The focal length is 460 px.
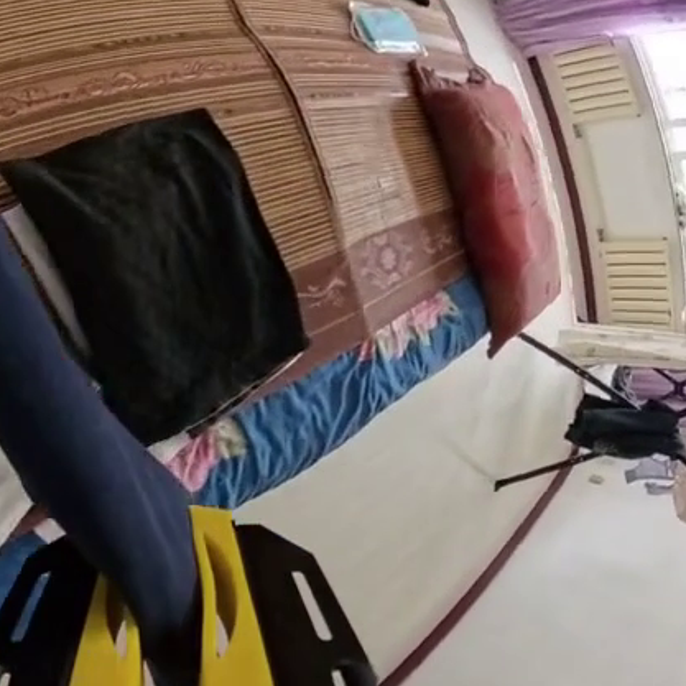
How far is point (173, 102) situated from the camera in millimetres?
657

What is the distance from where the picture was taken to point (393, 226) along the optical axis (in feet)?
3.146

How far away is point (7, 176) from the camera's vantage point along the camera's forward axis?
16.53 inches

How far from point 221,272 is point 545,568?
110.41 inches

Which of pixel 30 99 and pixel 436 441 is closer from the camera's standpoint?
pixel 30 99

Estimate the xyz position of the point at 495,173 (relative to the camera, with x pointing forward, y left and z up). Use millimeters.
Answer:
(1111, -381, 407)

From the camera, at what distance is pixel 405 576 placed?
205.3cm

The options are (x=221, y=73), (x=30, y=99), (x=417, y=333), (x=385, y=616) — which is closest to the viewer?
(x=30, y=99)

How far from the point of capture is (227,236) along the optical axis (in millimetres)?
580

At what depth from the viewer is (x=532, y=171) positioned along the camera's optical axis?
125.0 cm

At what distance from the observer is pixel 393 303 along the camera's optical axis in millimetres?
946

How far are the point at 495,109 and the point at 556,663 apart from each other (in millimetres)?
2345

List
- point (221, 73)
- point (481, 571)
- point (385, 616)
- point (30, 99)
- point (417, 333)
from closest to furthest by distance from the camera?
point (30, 99), point (221, 73), point (417, 333), point (385, 616), point (481, 571)

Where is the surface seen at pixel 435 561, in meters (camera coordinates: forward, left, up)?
(2.229, -0.523, -1.060)

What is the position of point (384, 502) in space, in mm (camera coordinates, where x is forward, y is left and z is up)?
(1908, -194, -649)

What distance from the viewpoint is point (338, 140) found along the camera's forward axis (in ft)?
2.826

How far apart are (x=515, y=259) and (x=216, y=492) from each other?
91.2 centimetres

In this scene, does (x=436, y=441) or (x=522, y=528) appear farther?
(x=522, y=528)

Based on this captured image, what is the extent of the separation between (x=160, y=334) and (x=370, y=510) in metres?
1.531

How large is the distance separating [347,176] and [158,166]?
41.5 cm

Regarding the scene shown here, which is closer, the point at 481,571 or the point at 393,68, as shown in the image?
the point at 393,68

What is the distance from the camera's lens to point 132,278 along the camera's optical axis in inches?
19.55

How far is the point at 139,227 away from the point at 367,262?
0.475 metres
